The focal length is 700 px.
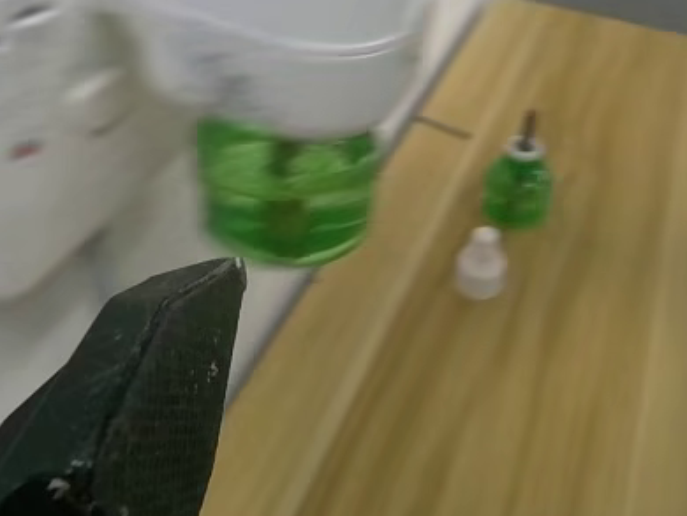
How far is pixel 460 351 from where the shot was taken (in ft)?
1.226

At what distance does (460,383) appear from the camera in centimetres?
36.1

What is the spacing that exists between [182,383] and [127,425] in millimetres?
13

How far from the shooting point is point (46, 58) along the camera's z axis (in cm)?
14.0

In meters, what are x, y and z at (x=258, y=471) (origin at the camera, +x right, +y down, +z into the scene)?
(-0.039, 0.100, 0.338)

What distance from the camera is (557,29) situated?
0.571 m

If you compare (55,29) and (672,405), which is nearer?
(55,29)

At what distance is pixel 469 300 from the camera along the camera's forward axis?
394 mm

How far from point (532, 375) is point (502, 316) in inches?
1.59

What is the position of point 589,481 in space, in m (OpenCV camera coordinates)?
(0.117, 0.107, 0.324)

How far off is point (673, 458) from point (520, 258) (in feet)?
0.464

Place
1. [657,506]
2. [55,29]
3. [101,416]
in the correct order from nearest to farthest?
[101,416] < [55,29] < [657,506]

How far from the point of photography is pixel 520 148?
1.306ft

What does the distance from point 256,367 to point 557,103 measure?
0.300 metres

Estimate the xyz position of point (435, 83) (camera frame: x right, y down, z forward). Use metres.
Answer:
(0.072, -0.136, 0.530)

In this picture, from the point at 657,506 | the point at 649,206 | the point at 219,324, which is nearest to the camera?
the point at 219,324

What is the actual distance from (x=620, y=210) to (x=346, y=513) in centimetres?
25.8

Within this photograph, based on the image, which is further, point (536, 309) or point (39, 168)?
point (536, 309)

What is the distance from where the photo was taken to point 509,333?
1.243ft

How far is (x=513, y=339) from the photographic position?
37.7 cm

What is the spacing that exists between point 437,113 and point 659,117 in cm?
16.9

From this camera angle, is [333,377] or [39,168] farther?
[333,377]

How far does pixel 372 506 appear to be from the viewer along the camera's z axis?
324mm
